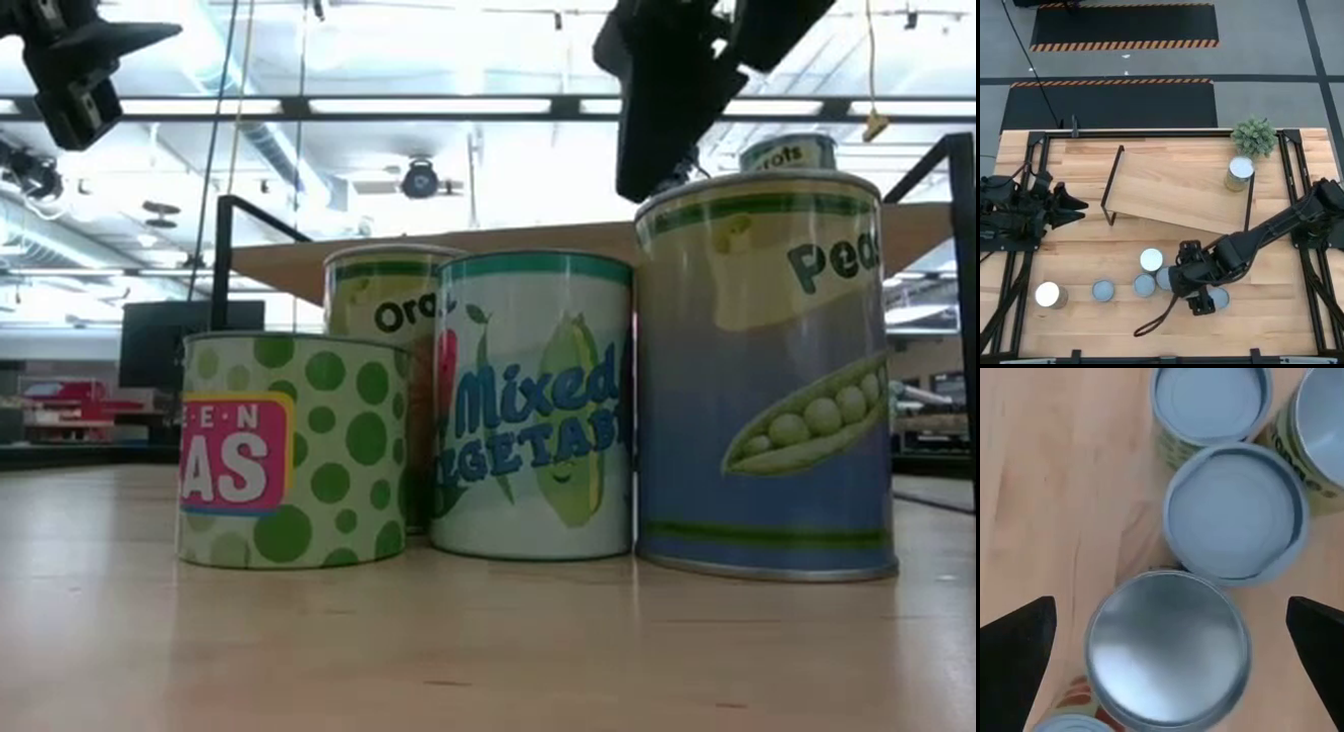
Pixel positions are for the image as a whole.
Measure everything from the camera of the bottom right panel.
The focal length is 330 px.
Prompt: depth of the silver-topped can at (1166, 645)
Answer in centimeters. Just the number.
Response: 13.1

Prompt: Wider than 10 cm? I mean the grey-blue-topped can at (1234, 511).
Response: no

